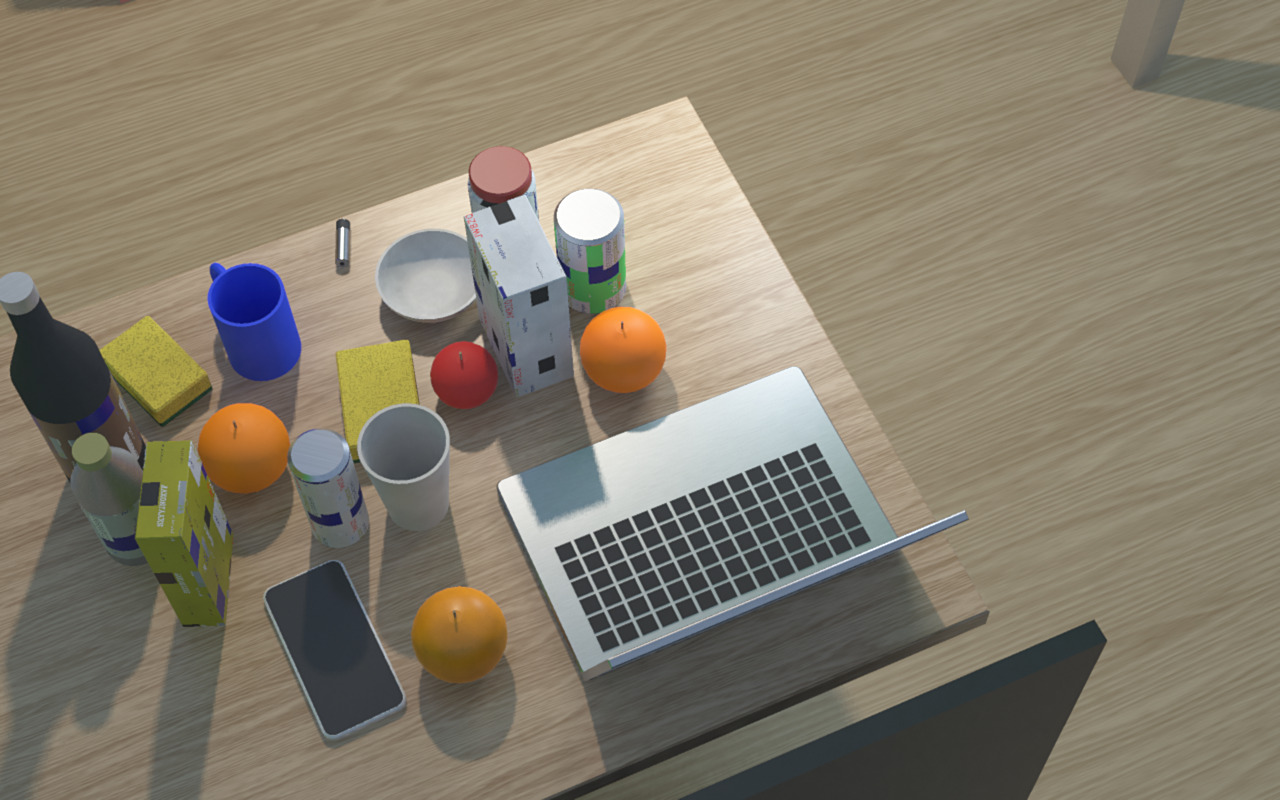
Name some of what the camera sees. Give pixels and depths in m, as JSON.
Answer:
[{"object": "can", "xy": [328, 487], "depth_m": 1.592}, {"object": "phone", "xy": [334, 650], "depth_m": 1.632}]

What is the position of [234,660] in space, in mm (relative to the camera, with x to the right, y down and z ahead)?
(-356, 229, 1637)

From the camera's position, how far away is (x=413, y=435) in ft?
5.483

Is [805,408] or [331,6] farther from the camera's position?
[331,6]

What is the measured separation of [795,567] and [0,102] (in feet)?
5.649

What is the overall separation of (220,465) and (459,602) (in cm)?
26.4

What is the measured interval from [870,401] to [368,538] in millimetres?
1022

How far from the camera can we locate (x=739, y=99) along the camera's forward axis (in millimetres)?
2818

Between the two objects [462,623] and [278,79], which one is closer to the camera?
[462,623]

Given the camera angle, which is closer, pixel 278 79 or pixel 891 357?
pixel 891 357

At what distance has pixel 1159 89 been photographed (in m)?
2.818

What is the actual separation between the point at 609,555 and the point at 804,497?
18.7cm

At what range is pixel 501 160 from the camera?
1794 millimetres

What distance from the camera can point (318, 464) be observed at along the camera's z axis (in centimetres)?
158.4

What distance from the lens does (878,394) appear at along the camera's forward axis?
2548mm

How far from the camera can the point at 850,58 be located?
2857 mm

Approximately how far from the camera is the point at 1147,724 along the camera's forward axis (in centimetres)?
229.9

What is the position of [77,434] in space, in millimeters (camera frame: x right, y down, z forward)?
(-485, 30, 1607)
